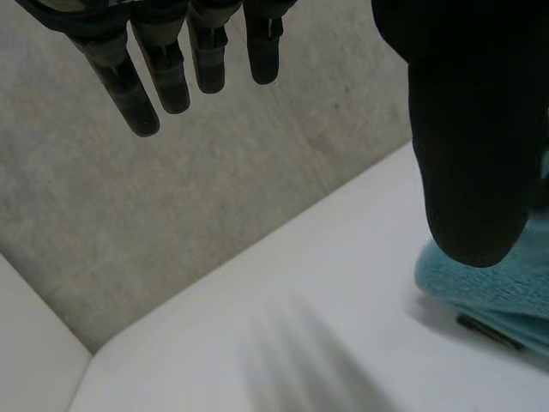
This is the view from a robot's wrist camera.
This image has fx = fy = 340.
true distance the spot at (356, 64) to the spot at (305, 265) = 443 millimeters
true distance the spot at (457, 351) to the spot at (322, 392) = 113 millimeters
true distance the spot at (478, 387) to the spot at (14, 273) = 682 millimeters
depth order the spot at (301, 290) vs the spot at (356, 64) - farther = the spot at (356, 64)
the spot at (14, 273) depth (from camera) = 574 millimeters
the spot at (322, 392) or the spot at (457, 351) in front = the spot at (457, 351)
